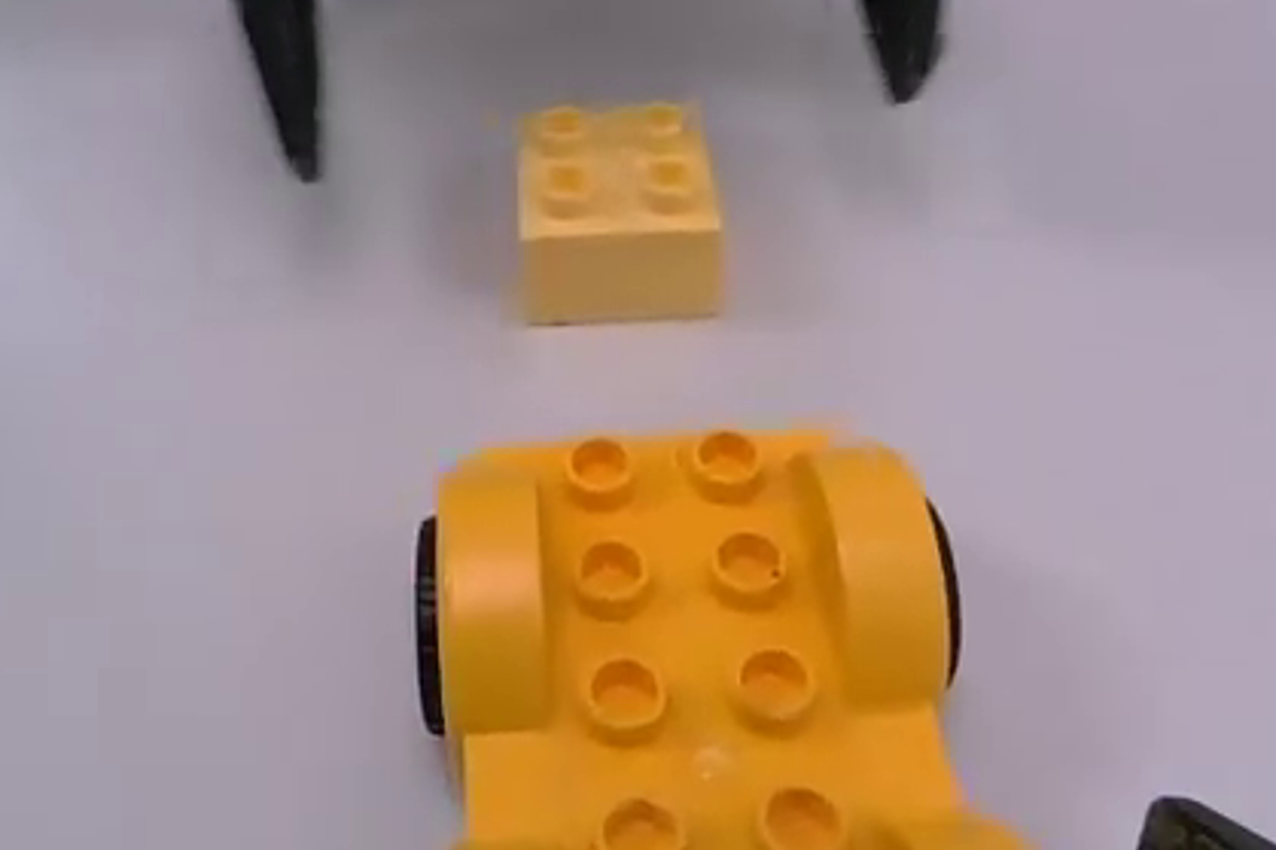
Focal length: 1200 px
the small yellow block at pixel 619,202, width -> 31 mm.
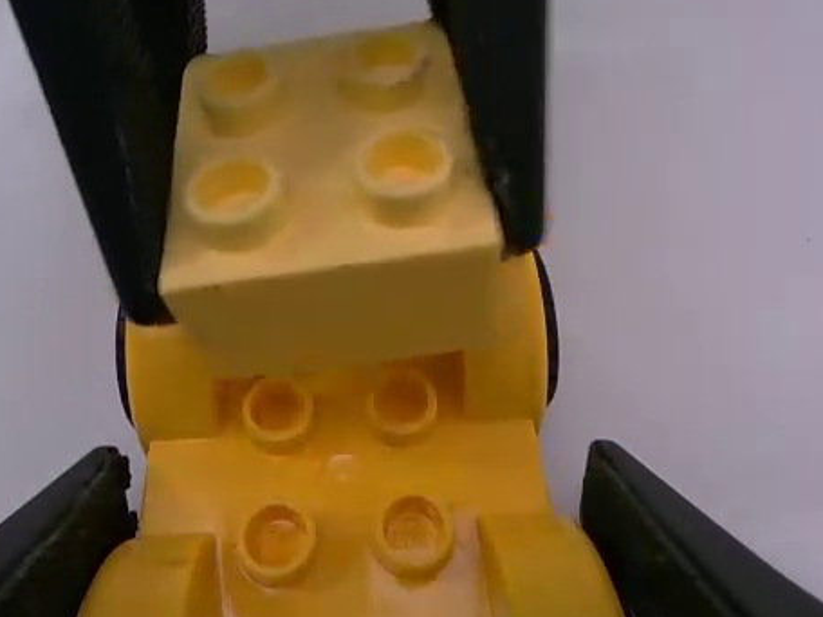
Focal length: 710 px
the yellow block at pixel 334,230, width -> 31 mm.
